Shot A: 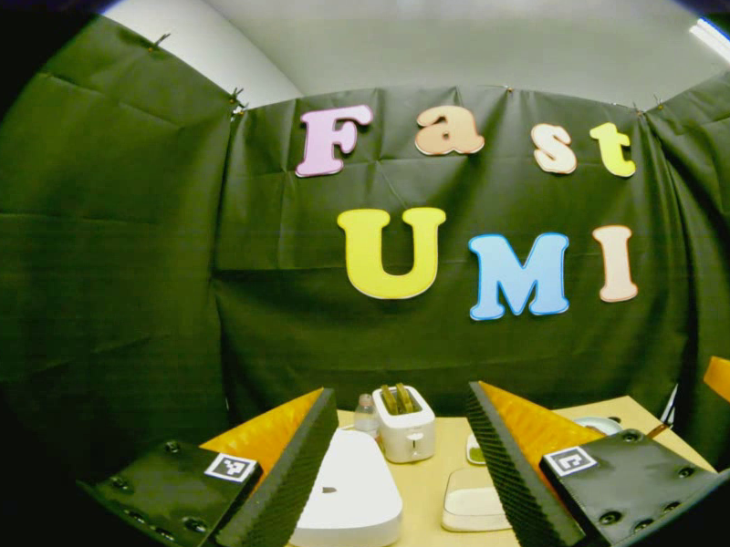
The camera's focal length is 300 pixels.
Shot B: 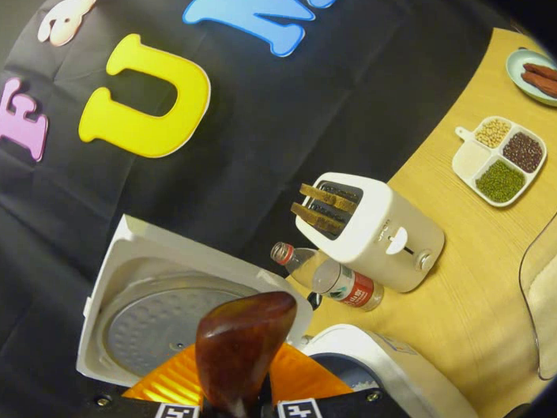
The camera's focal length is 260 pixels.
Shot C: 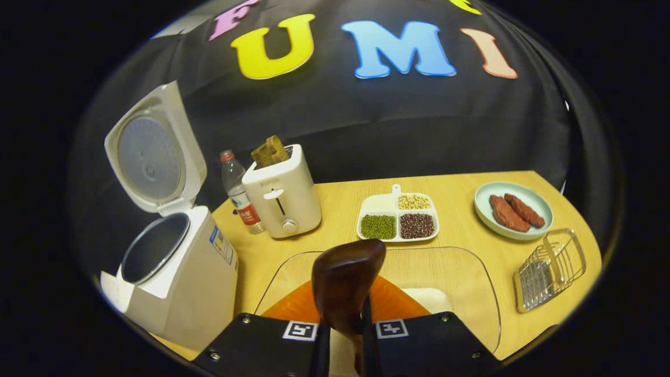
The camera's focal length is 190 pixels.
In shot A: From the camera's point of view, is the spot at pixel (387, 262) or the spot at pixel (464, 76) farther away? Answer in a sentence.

Seen from the camera, of the spot at pixel (464, 76) and the spot at pixel (387, 262) the further one is the spot at pixel (464, 76).

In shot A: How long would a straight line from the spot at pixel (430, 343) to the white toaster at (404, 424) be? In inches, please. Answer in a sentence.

The Euclidean distance from the spot at pixel (430, 343) to the white toaster at (404, 424) measures 14.7 inches.

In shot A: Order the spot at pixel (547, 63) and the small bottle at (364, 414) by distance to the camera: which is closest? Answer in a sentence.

Of the spot at pixel (547, 63) and the small bottle at (364, 414), nearest the camera position is the small bottle at (364, 414).

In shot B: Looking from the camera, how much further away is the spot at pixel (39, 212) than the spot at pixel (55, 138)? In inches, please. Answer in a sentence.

The camera's distance to the spot at pixel (39, 212) is greater than its distance to the spot at pixel (55, 138) by 2.8 inches.

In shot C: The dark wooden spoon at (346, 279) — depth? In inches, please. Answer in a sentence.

Judging by eye, the dark wooden spoon at (346, 279) is 2.5 inches from the camera.

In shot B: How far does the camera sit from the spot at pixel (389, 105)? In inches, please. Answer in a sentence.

The distance between the lens and the spot at pixel (389, 105) is 19.2 inches.

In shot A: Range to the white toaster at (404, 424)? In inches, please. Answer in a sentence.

Seen from the camera, the white toaster at (404, 424) lies at a depth of 24.0 inches.

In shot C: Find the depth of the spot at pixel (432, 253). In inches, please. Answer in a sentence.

The spot at pixel (432, 253) has a depth from the camera of 9.8 inches.

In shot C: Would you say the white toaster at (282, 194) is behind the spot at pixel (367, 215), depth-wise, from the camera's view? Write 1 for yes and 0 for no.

0

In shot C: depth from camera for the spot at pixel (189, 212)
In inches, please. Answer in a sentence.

Along the camera's viewing axis, the spot at pixel (189, 212) is 9.2 inches out.

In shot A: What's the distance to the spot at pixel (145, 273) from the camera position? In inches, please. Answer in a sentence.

The spot at pixel (145, 273) is at a depth of 28.9 inches.

